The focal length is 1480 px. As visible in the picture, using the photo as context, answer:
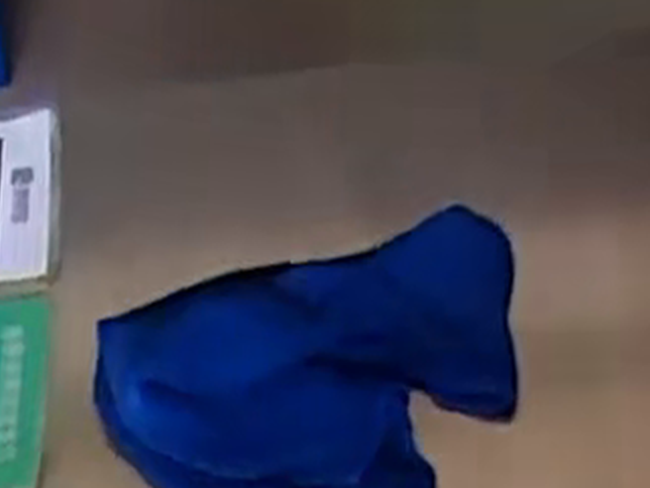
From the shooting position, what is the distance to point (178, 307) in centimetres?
58.7

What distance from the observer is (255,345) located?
57.4 centimetres

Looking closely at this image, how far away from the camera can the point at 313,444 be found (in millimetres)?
555

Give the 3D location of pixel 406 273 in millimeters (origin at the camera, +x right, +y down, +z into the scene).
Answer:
(34, 12, 614)

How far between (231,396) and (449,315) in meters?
0.098

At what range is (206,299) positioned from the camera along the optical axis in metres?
0.590

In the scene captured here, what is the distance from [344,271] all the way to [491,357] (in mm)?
72

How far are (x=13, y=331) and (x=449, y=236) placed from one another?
0.615 feet

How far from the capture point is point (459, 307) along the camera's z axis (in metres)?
0.606

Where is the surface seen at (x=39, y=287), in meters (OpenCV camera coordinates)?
(-0.123, 0.019, 0.642)

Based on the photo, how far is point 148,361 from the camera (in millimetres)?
573

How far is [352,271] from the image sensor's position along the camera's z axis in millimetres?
614

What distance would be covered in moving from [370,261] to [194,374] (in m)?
0.095

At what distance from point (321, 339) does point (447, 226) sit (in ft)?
0.264

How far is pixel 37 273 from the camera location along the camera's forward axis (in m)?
0.646

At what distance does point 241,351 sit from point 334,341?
3.7 cm

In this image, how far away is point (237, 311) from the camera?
1.915 feet

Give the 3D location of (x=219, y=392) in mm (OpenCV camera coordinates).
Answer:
(-40, 57, 568)
